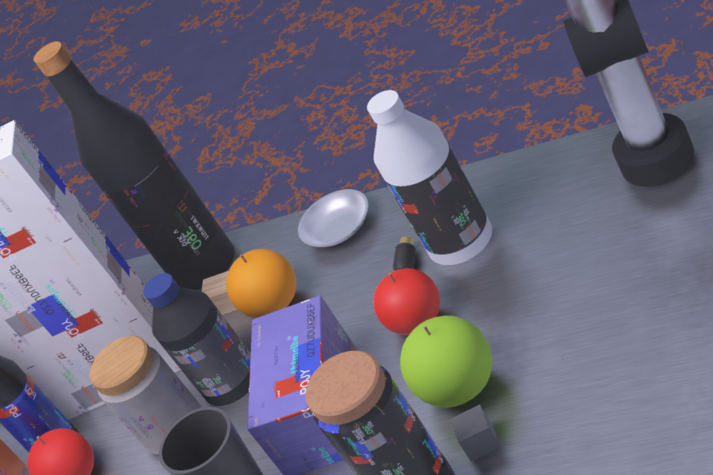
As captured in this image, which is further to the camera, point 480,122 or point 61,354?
point 480,122

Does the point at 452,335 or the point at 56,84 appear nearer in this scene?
the point at 452,335

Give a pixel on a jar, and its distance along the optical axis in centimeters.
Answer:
[140, 390], 127.4 centimeters

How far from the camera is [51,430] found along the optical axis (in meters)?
1.346

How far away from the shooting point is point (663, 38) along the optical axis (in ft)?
9.495

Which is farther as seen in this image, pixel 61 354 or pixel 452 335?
pixel 61 354

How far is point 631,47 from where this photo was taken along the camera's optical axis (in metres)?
1.201

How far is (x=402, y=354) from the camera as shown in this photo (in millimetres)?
1198

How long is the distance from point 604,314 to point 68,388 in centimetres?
53.9

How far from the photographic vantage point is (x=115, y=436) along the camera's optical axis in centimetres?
138.2

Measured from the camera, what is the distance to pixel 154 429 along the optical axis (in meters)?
1.302

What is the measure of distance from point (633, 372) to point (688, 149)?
242mm

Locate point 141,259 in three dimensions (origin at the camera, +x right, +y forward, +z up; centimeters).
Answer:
(-23.9, 157.5, -2.4)

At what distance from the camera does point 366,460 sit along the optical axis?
107.8 cm

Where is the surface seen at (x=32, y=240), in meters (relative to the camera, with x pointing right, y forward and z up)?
(-0.294, 1.287, -0.002)

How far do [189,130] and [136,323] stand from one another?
212.4 cm

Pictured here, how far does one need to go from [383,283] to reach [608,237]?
0.678ft

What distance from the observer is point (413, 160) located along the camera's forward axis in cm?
126.1
